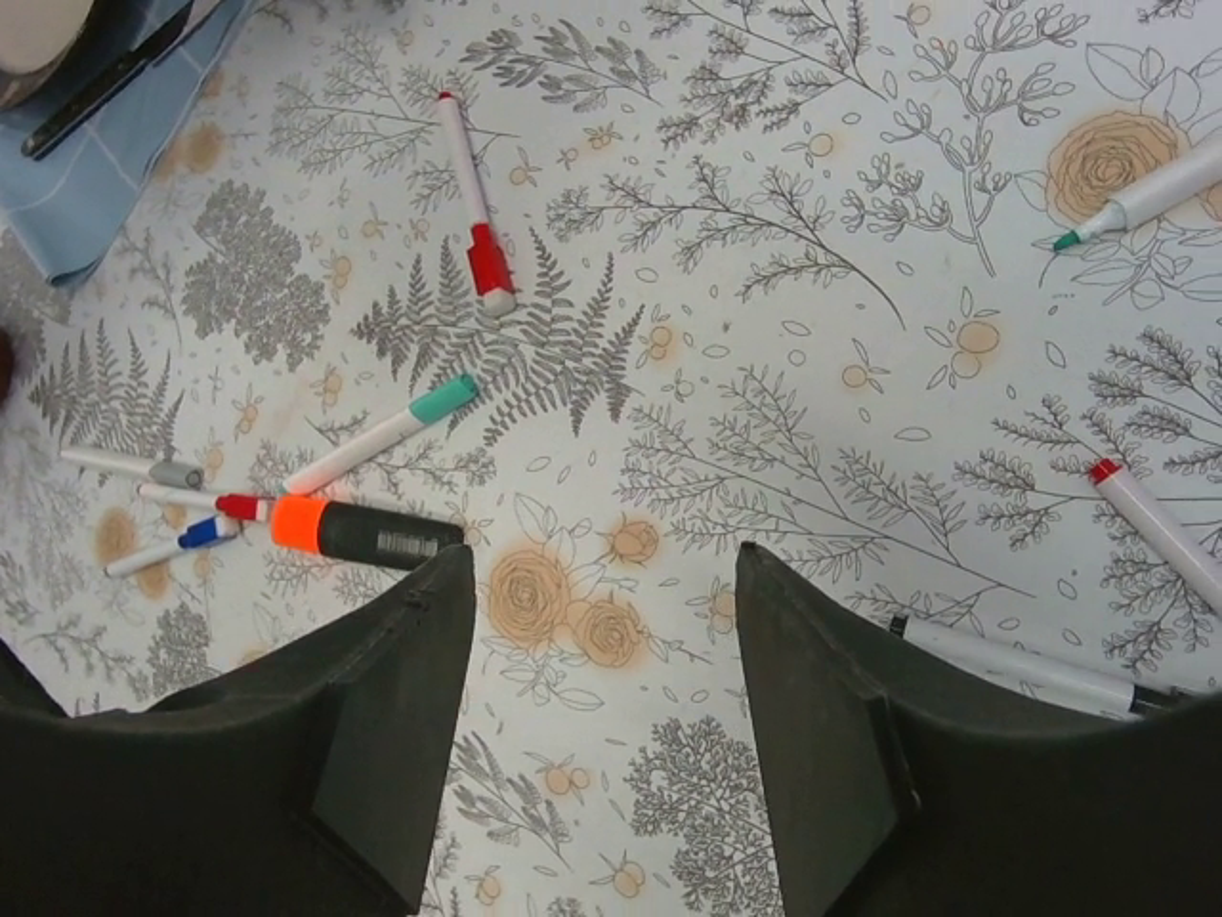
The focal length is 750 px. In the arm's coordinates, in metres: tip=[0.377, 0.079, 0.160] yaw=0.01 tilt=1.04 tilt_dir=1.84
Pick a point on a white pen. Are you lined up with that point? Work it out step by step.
White pen: pixel (1194, 172)
Spot straight below the gripper: (766, 557)
Offset right in the image: about 0.137 m
Offset up in the image: about 0.117 m
Image right, in the arm's axes = (cos(yaw), sin(yaw)) = (cos(0.01), sin(0.01)) = (1.000, 0.010)
Image up, in the arm's axes = (-sin(yaw), cos(yaw)) = (-0.010, 1.000)
Move = offset right * image right + offset up * image up = 0.137 * (1.000, 0.010) + 0.117 * (-0.010, 1.000) = (0.136, 0.118) m
Goal = tip + move = (0.377, 0.079) + (0.136, 0.118) = (0.513, 0.197) m
Distance to move = sqrt(0.136^2 + 0.118^2) = 0.180 m
Lined up (within 0.02 m)? 0.180 >= 0.02, so no
